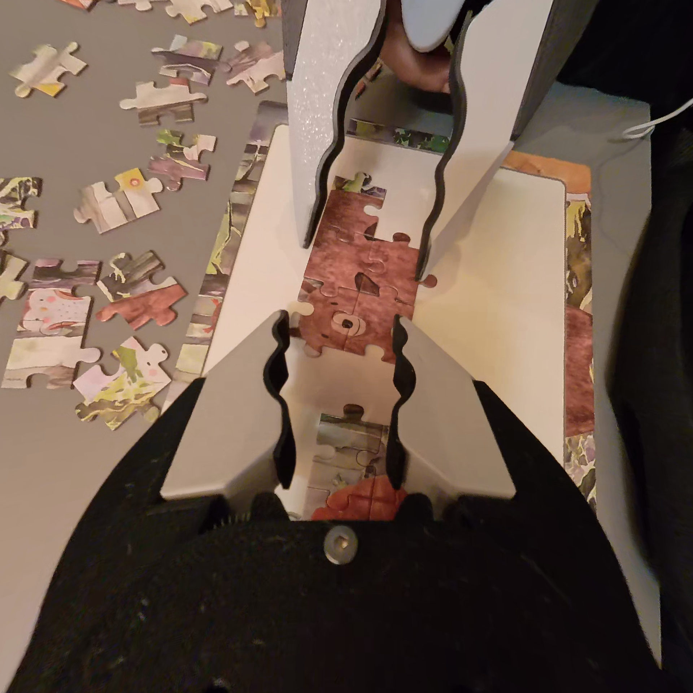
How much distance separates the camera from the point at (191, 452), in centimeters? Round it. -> 7 cm
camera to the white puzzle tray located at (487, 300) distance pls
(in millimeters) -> 164 mm
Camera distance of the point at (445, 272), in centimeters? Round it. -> 17 cm
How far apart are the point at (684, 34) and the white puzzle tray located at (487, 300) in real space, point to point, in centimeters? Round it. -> 20 cm
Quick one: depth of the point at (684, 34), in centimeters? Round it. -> 17 cm
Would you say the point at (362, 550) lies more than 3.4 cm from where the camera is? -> yes
